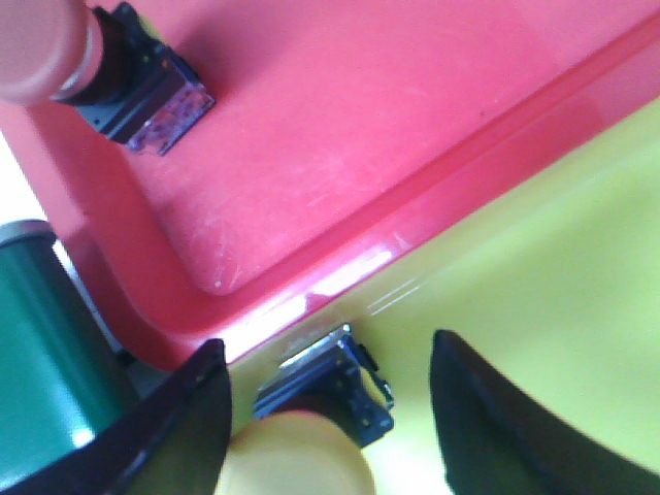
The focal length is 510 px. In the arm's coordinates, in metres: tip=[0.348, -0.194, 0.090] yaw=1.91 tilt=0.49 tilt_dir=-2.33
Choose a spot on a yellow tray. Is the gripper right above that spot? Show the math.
Yellow tray: at (536, 268)
Spot straight below the gripper: (385, 334)
Gap right in the image ≈ 0.054 m
Gap up in the image ≈ 0.022 m
Image right, in the arm's axes = (cos(yaw), sin(yaw)) = (cos(1.91), sin(1.91)) = (-0.333, 0.943)
Image up, in the arm's axes = (-sin(yaw), cos(yaw)) = (-0.943, -0.333)
Move = gap right × image right + gap up × image up = 0.054 × (-0.333, 0.943) + 0.022 × (-0.943, -0.333) = (-0.039, 0.044) m
New position = tip + move = (0.348, -0.194) + (-0.039, 0.044) = (0.309, -0.150) m
Distance to move = √((-0.039)² + 0.044²) = 0.059 m
Lined up (within 0.02 m)? 0.059 ≥ 0.02, so no
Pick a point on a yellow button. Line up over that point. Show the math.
Yellow button: at (310, 444)
Spot straight below the gripper: (385, 334)
Gap right in the image ≈ -0.005 m
Gap up in the image ≈ -0.013 m
Image right, in the arm's axes = (cos(yaw), sin(yaw)) = (cos(1.91), sin(1.91)) = (-0.333, 0.943)
Image up, in the arm's axes = (-sin(yaw), cos(yaw)) = (-0.943, -0.333)
Move = gap right × image right + gap up × image up = -0.005 × (-0.333, 0.943) + (-0.013) × (-0.943, -0.333) = (0.014, 0.000) m
New position = tip + move = (0.348, -0.194) + (0.014, 0.000) = (0.362, -0.194) m
Distance to move = √(0.014² + 0.000²) = 0.014 m
Lined up before the move (within 0.02 m)? 0.014 < 0.02, so yes
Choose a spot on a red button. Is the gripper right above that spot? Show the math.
Red button: at (98, 62)
Spot straight below the gripper: (385, 334)
Gap right in the image ≈ -0.068 m
Gap up in the image ≈ 0.083 m
Image right, in the arm's axes = (cos(yaw), sin(yaw)) = (cos(1.91), sin(1.91)) = (-0.333, 0.943)
Image up, in the arm's axes = (-sin(yaw), cos(yaw)) = (-0.943, -0.333)
Move = gap right × image right + gap up × image up = -0.068 × (-0.333, 0.943) + 0.083 × (-0.943, -0.333) = (-0.056, -0.092) m
New position = tip + move = (0.348, -0.194) + (-0.056, -0.092) = (0.292, -0.286) m
Distance to move = √((-0.056)² + (-0.092)²) = 0.108 m
Lined up (within 0.02 m)? 0.108 ≥ 0.02, so no
